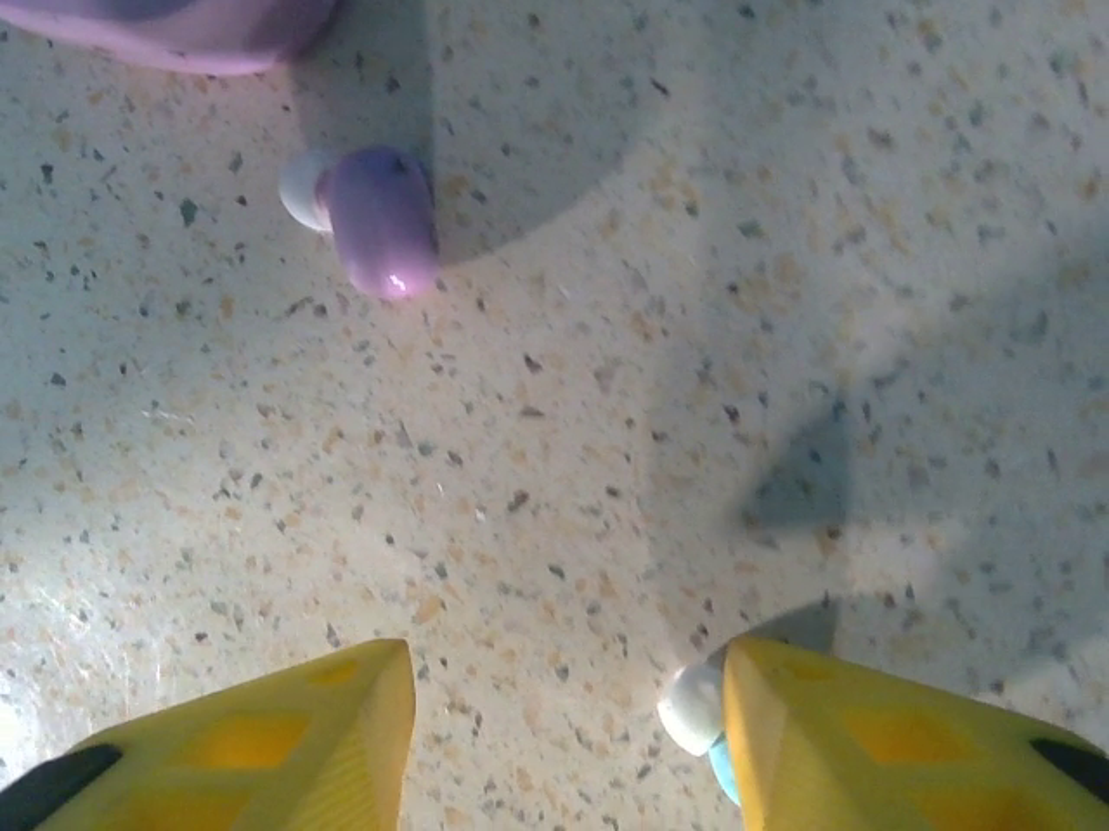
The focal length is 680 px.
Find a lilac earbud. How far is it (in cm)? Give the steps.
Pixel: (376, 217)
Opposite edges: (355, 152), (363, 292)
Apparent size = sqrt((363 - 355)^2 + (292 - 152)^2) = 140 px
Real size: about 1.9 cm
Depth = focal length * real size / apparent size = 680 * 1.9 / 140 = 9.2 cm
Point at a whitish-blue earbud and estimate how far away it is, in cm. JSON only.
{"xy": [693, 708], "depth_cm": 10.7}
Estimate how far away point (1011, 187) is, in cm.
9.1
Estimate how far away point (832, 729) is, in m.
0.065
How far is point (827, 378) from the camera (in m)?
0.098
